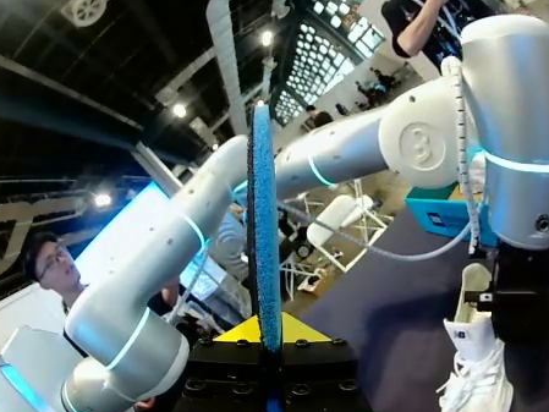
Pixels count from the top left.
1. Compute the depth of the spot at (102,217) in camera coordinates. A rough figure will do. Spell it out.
Five hundred fifty-six centimetres.
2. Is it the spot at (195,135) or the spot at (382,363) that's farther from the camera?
The spot at (195,135).
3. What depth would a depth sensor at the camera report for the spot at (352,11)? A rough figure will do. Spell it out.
Four hundred eighty centimetres.
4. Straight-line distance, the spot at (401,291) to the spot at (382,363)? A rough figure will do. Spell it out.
Twenty-two centimetres.
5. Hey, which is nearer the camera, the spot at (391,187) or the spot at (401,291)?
The spot at (401,291).
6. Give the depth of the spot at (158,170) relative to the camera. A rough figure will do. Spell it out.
Six hundred five centimetres.
